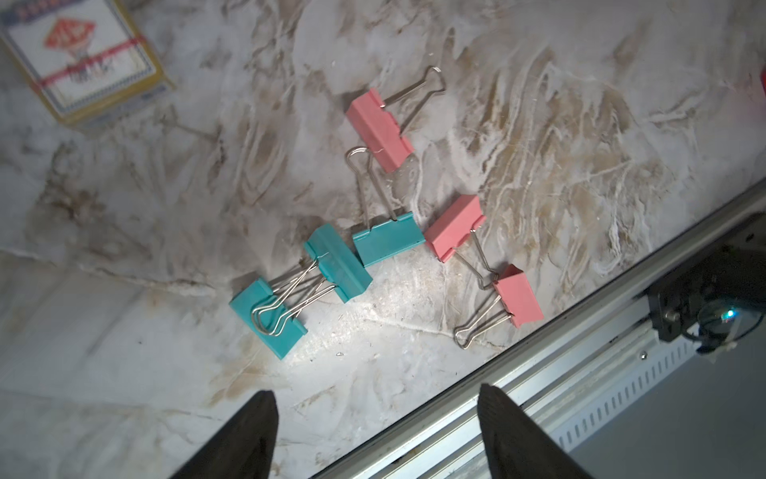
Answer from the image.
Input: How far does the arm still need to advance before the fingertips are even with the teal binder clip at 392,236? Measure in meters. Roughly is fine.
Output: 0.12 meters
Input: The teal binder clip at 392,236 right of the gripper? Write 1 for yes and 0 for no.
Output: 1
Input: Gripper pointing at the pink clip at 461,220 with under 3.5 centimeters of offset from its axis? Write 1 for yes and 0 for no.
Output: 0
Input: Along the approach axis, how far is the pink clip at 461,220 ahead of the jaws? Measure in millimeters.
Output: 135 millimeters
